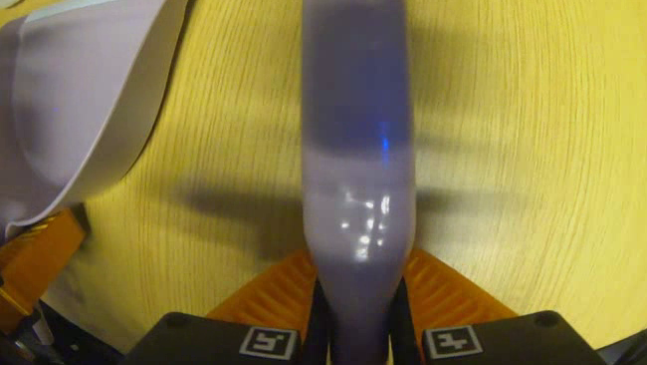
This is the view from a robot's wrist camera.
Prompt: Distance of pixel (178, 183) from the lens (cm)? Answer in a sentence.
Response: The camera is separated from pixel (178, 183) by 15.3 centimetres.

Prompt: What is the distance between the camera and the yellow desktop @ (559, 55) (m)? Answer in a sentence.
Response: The camera is separated from the yellow desktop @ (559, 55) by 0.117 metres.

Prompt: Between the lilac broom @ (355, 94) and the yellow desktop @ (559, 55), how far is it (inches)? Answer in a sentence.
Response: The lilac broom @ (355, 94) lies at a distance from the yellow desktop @ (559, 55) of about 4.7 inches.

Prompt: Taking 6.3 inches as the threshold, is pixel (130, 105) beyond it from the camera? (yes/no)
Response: No

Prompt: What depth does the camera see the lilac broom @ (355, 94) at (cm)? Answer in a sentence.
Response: The z-distance from the camera to the lilac broom @ (355, 94) is 9.1 centimetres.

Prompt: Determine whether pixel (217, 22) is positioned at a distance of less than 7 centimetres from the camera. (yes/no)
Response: No

